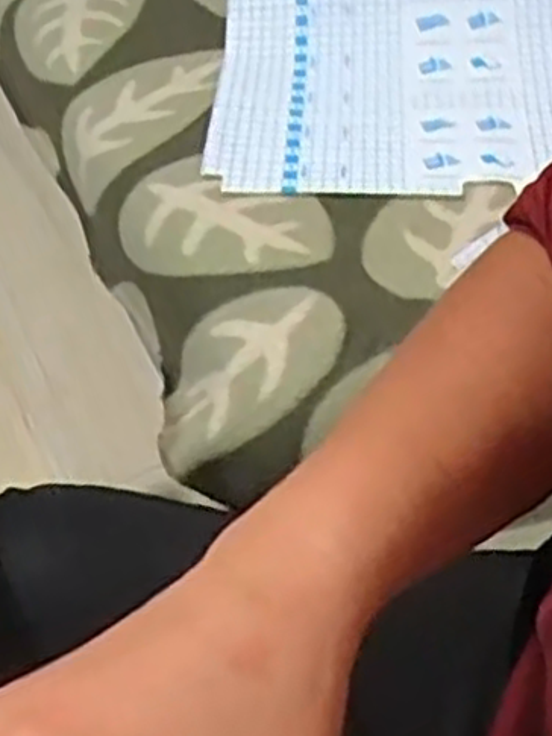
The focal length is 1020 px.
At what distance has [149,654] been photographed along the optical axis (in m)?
0.215

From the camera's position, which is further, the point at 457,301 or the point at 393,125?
the point at 393,125

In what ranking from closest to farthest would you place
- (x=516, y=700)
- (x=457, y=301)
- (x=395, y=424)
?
(x=395, y=424) → (x=457, y=301) → (x=516, y=700)

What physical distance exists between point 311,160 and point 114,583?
0.369 metres

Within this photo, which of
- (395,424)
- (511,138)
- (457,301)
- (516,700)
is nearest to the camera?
(395,424)

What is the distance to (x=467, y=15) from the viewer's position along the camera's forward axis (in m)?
0.849

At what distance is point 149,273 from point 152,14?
31.3 cm

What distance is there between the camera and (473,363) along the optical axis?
1.045 feet

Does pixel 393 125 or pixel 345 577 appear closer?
pixel 345 577

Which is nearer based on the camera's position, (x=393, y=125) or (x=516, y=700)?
(x=516, y=700)

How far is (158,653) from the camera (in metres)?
0.215

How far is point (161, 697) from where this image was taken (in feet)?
0.673

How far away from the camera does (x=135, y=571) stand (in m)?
0.540

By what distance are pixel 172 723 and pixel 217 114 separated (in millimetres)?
661

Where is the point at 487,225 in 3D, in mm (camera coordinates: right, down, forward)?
(151, -101, 714)

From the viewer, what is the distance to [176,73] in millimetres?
853

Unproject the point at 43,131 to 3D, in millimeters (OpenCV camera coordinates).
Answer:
(-212, -216, 921)

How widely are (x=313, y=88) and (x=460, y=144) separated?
141mm

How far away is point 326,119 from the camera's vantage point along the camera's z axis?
0.800 meters

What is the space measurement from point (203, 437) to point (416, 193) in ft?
0.787

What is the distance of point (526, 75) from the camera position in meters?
0.808

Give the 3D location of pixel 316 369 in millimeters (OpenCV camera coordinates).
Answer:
(26, 1, 653)

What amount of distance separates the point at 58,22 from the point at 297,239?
0.375m
